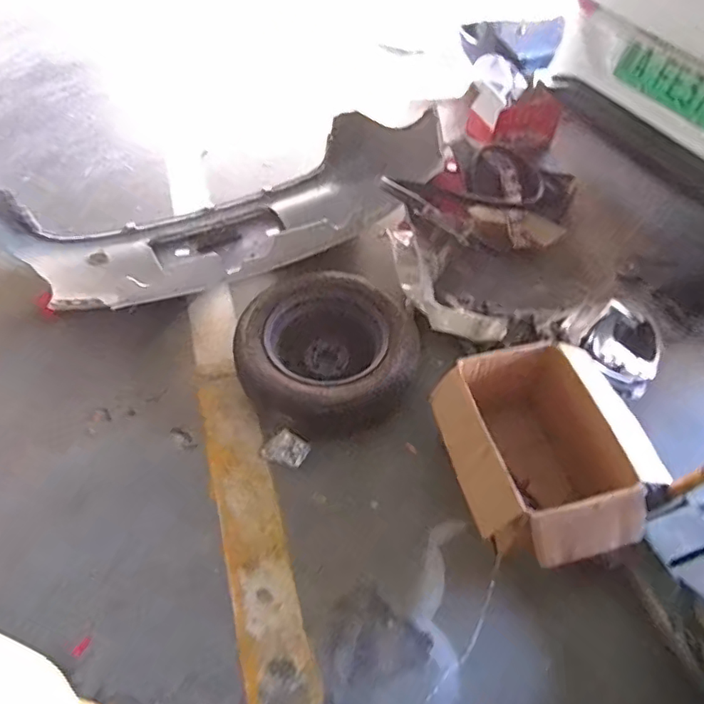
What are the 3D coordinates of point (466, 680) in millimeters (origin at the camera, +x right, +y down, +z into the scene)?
(235, 675, 1186)

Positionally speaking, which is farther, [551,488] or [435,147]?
[435,147]

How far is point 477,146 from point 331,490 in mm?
1406

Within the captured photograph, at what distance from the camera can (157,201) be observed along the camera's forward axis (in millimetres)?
2123

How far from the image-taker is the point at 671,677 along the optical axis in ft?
4.027

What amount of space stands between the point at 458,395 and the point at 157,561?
821mm

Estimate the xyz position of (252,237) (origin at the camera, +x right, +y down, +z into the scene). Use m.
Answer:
(-0.360, -0.415, 2.053)

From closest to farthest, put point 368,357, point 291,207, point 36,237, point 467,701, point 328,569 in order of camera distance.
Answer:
point 467,701, point 328,569, point 368,357, point 36,237, point 291,207

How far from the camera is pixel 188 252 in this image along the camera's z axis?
6.506 feet

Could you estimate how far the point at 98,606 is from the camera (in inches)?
51.29

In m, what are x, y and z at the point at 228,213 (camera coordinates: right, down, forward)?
(-0.460, -0.517, 2.109)

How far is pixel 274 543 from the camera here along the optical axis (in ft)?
4.529

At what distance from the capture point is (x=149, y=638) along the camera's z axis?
49.71 inches

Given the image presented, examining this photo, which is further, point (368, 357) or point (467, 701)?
point (368, 357)

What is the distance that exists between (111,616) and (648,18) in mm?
2332

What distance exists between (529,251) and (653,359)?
21.35 inches

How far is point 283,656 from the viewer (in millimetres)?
1218

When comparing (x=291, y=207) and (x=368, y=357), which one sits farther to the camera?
(x=291, y=207)

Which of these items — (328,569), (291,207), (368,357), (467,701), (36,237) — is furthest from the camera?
(291,207)

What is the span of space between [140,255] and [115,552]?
39.39 inches

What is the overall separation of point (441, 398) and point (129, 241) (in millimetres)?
1248

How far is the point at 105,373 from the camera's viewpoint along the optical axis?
5.615 feet

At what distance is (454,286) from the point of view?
1.951 m
